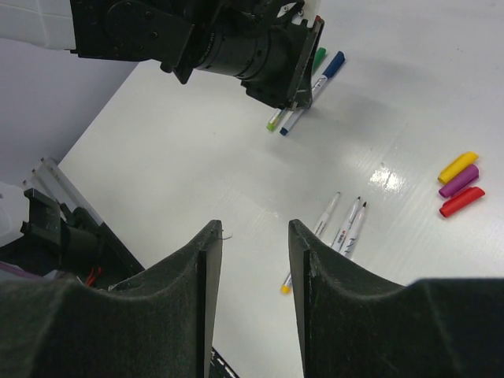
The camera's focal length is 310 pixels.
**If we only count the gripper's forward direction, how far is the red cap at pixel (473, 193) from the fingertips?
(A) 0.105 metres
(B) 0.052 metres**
(A)

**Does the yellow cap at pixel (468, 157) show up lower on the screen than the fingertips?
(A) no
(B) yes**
(A)

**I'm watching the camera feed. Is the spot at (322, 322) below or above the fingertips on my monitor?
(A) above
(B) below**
(B)

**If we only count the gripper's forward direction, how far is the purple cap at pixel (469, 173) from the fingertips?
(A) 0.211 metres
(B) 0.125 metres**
(B)

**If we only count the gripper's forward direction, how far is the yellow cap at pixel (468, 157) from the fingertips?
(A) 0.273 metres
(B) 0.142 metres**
(B)

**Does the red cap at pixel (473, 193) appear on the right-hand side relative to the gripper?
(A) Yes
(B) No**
(A)

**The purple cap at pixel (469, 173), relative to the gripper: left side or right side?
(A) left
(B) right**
(B)

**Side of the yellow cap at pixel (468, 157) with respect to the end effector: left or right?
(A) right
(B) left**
(A)

